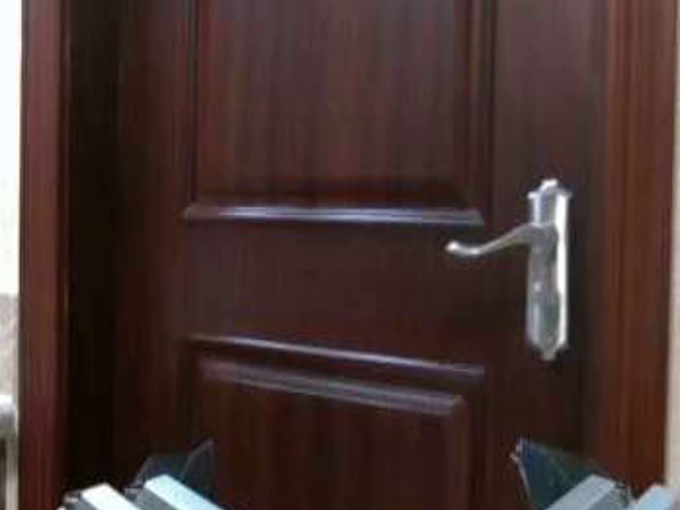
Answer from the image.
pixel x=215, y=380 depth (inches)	35.8
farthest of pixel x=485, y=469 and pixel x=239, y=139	pixel x=239, y=139
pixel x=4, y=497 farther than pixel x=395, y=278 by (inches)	4.7
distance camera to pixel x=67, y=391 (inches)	35.3
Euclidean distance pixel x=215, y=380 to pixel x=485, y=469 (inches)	15.3
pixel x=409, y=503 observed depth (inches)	31.3
